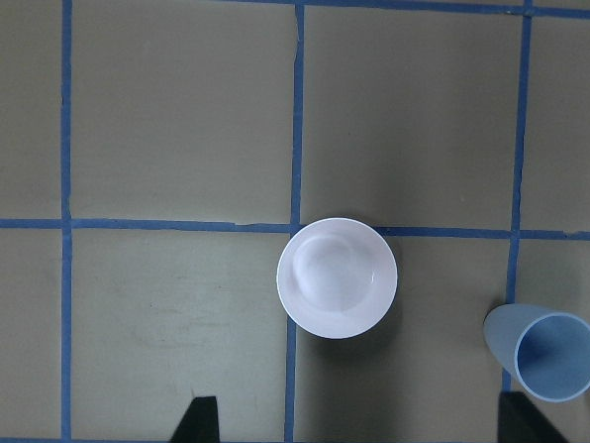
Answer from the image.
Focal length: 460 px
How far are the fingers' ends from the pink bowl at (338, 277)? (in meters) 0.335 m
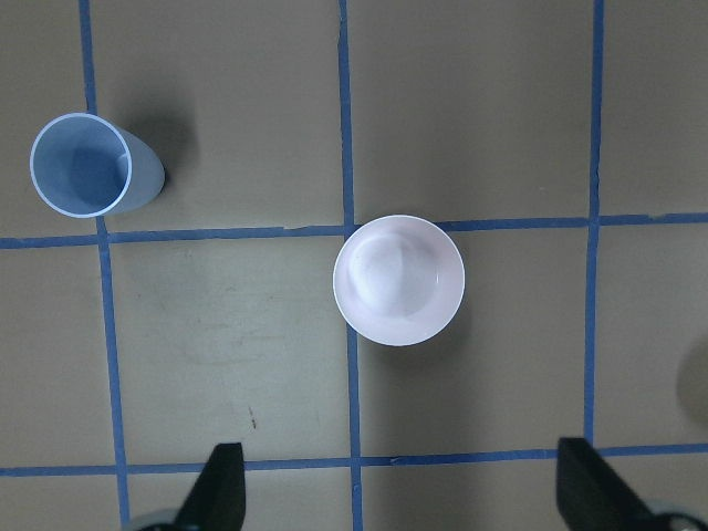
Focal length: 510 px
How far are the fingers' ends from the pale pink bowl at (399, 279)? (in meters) 0.349 m
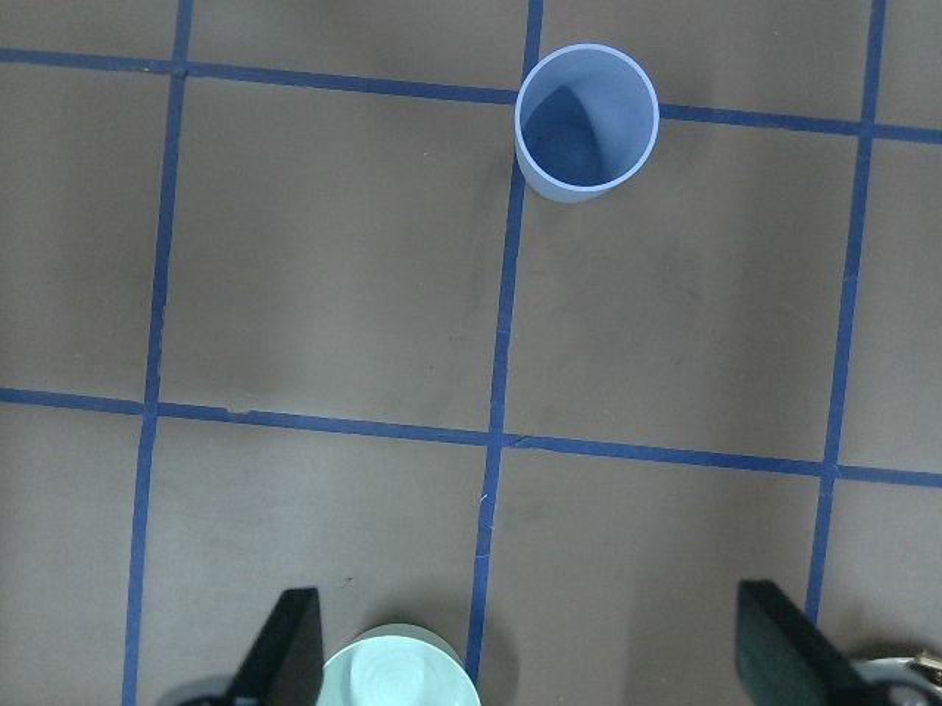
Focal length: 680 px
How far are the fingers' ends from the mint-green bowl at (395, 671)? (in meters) 0.375 m
